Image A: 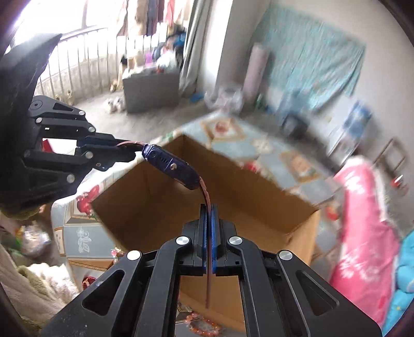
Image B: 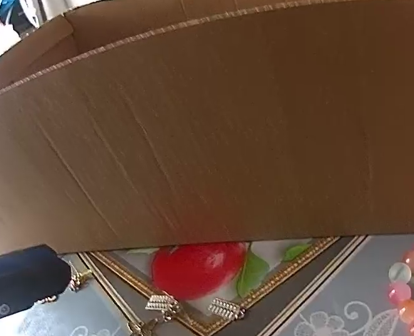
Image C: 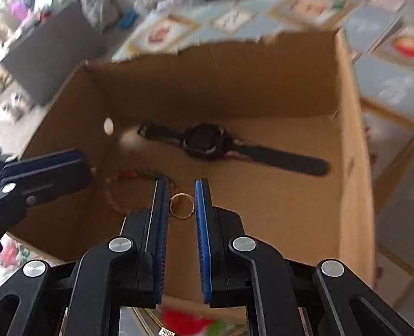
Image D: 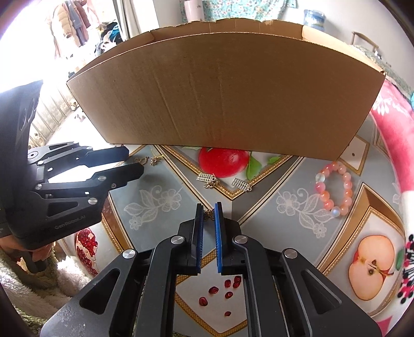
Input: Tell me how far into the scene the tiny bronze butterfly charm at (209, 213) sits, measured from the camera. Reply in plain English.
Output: Roughly 0.13 meters from the viewpoint.
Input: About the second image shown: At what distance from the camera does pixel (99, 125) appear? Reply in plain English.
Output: Around 0.16 meters.
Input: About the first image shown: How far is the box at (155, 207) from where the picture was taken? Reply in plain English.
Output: It's 0.27 meters away.
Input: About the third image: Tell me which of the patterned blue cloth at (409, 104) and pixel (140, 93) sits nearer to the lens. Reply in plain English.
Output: The closer one is the patterned blue cloth at (409, 104).
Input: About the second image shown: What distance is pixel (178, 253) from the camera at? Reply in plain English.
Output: 0.20 meters or so.
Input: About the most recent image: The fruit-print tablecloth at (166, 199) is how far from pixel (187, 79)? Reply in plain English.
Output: About 0.10 meters, straight-line.
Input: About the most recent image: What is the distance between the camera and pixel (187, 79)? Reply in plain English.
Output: I'd say 0.10 meters.
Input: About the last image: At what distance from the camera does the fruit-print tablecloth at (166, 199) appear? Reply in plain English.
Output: It's roughly 0.14 meters from the lens.
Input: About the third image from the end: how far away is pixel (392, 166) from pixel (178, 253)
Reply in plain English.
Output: Straight line: 0.12 meters.
